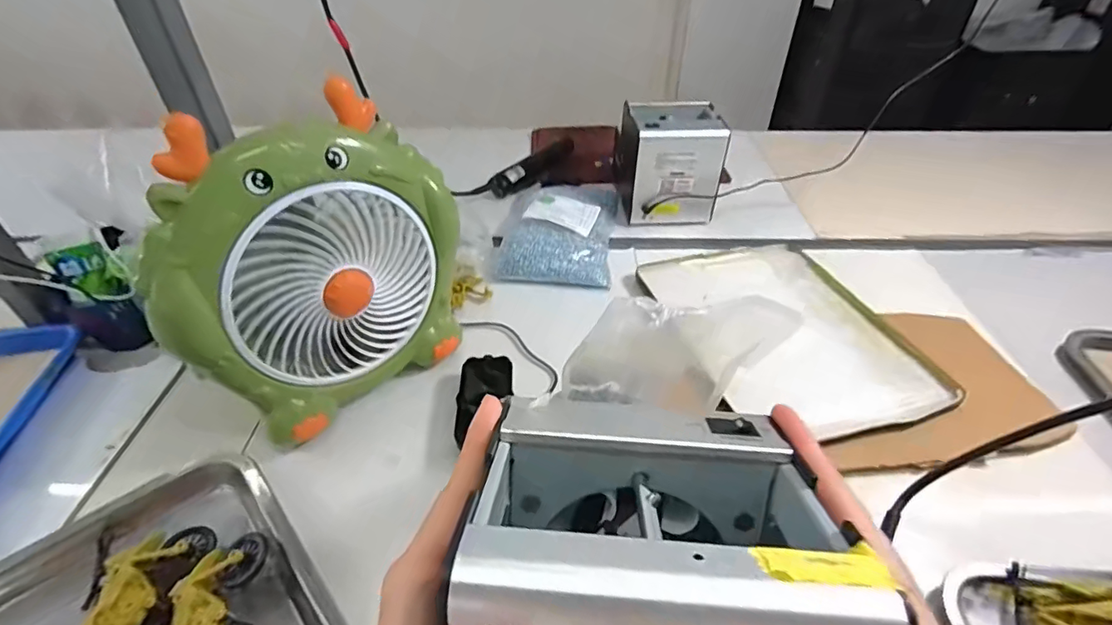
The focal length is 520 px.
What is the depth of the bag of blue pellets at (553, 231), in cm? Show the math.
Opposite edges: (499, 232), (612, 232)
True size ≈ 16.3 cm
Size in the image = 612 − 499 = 113 px
Depth = focal length × true size / size in the image = 520 × 16.3 / 113 = 75.0 cm
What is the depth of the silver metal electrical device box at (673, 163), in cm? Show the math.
Opposite edges: (673, 101), (673, 224)
True size ≈ 18.6 cm
Size in the image = 224 − 101 = 123 px
Depth = focal length × true size / size in the image = 520 × 18.6 / 123 = 78.6 cm
